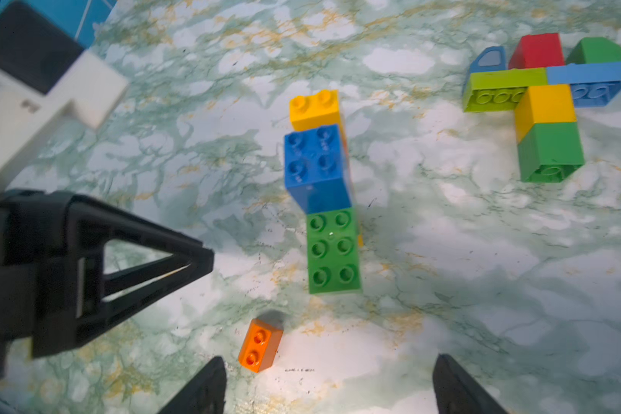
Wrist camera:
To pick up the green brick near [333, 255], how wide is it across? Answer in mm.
31
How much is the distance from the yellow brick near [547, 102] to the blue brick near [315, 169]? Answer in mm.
235
